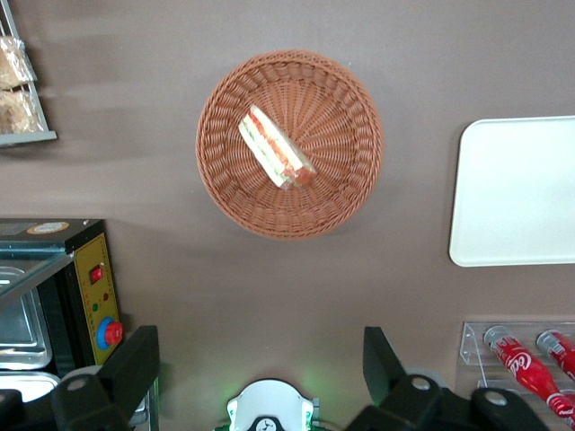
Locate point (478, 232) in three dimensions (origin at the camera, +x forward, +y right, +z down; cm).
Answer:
(63.4, 34.4, 2.2)

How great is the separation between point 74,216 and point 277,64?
463 millimetres

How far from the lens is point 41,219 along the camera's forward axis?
0.64m

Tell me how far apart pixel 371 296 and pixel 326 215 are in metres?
0.20

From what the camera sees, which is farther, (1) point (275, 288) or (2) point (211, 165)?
(1) point (275, 288)

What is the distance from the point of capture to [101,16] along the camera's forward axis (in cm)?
54.1

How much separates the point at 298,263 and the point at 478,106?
409 millimetres

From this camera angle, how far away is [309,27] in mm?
540

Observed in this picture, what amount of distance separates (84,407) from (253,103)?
52.8cm

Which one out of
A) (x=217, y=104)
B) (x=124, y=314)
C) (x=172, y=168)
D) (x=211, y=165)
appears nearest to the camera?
(x=217, y=104)

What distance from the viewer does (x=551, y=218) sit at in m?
0.62

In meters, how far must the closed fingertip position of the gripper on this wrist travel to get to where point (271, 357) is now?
0.62

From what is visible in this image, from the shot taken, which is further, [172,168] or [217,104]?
[172,168]

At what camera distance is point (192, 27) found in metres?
0.54

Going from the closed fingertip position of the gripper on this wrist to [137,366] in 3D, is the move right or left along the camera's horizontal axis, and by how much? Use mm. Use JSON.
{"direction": "left", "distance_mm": 44}

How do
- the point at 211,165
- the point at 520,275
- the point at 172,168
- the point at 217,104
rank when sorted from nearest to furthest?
the point at 217,104
the point at 211,165
the point at 172,168
the point at 520,275

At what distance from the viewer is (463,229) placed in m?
0.63

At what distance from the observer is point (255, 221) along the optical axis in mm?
594

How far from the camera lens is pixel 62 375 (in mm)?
600

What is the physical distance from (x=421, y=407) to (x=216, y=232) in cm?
58.2

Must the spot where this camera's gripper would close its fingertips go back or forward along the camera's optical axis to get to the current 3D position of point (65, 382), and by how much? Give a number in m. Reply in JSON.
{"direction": "back", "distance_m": 0.059}

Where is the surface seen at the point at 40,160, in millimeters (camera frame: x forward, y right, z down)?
(613, -442, -106)

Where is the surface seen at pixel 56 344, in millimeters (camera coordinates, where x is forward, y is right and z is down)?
(578, -390, 207)

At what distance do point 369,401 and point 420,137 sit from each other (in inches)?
22.35

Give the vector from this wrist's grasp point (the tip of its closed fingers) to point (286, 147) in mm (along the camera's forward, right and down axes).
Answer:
(328, 7, -155)

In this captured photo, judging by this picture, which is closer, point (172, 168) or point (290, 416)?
point (172, 168)

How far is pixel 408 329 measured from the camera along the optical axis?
703 millimetres
